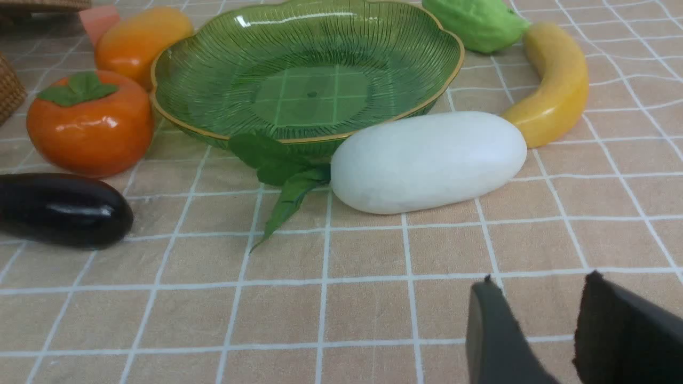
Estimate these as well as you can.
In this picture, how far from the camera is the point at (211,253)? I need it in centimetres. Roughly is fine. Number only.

29

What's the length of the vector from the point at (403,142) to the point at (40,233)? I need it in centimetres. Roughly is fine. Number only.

22

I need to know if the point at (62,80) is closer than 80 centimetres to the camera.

Yes.

